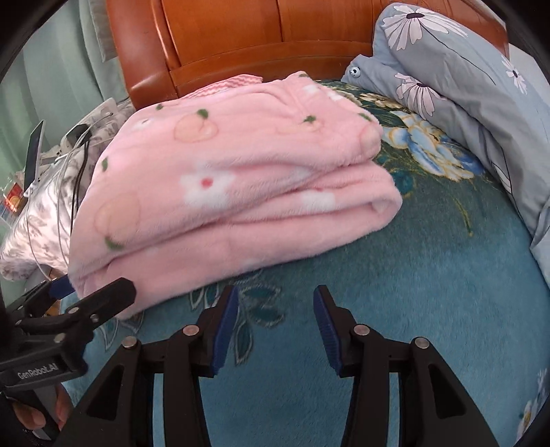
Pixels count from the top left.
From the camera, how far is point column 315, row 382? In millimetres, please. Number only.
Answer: 98
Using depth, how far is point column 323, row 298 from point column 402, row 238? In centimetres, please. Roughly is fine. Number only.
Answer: 10
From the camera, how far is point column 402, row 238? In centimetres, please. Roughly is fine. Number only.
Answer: 15
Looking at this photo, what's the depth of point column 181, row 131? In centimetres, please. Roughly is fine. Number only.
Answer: 16
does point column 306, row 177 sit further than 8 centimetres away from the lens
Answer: yes
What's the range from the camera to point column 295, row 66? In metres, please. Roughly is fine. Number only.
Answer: 0.41
